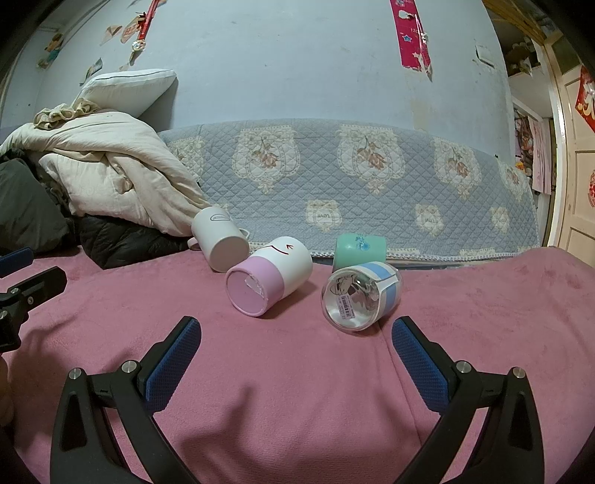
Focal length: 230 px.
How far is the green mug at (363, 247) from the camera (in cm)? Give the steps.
True size ≈ 9.4 cm
Opposite edges: (334, 253), (386, 243)
Size in pixels = √((386 − 334)² + (253 − 243)²) = 53 px
Depth = focal length × true size ÷ size in pixels = 230 × 9.4 ÷ 53 = 40.8 cm
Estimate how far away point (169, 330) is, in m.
0.200
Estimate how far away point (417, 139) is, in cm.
54.0
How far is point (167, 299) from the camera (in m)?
0.258
